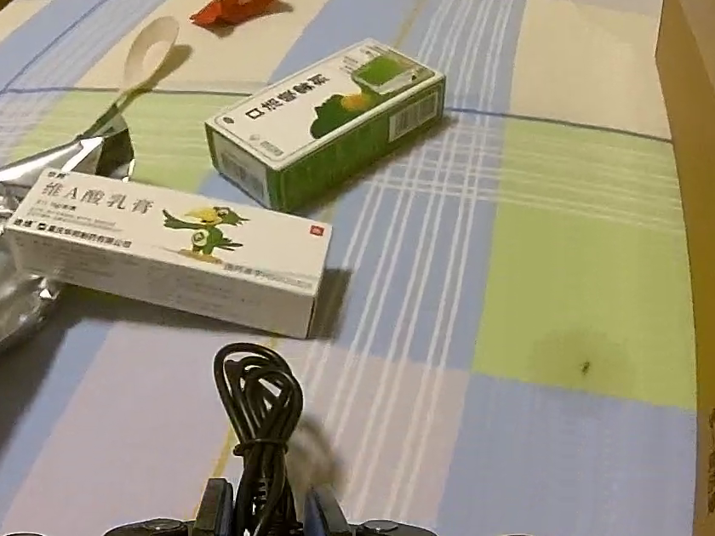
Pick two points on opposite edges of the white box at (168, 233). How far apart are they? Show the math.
Real size ≈ 4.5 cm
Edges: (152, 303), (178, 191)
Size in pixels = √((178 - 152)² + (303 - 191)²) = 115 px
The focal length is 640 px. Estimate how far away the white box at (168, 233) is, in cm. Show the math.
Depth = focal length · real size / size in pixels = 640 · 4.5 / 115 = 25.0 cm
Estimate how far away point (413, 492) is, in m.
0.20
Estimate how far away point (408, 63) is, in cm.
30.2
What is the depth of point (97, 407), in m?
0.24
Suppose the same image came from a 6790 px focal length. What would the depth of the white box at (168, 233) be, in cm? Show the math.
Depth = focal length · real size / size in pixels = 6790 · 4.5 / 115 = 265.7 cm
